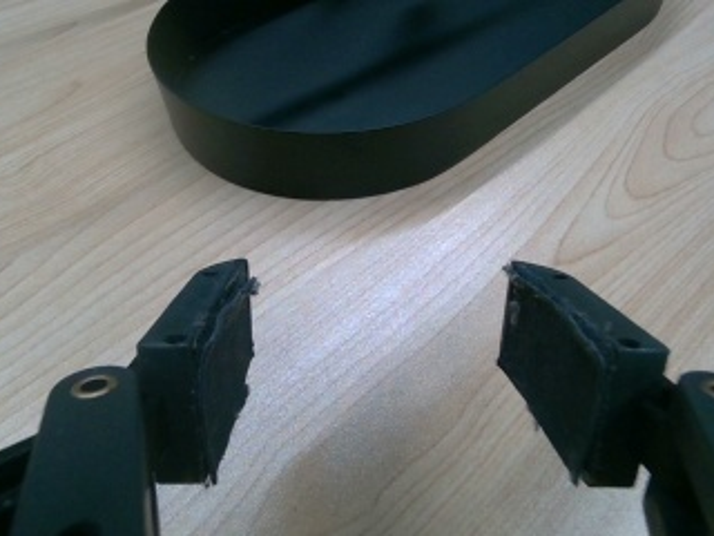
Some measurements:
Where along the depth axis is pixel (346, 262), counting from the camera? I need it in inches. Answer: 6.4 in
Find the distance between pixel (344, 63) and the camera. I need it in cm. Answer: 23.2 cm
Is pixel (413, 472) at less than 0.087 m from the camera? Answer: no
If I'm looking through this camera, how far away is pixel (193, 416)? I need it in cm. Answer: 7.1 cm
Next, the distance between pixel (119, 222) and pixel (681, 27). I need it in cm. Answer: 28.2 cm
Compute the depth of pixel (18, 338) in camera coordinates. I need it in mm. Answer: 146 mm
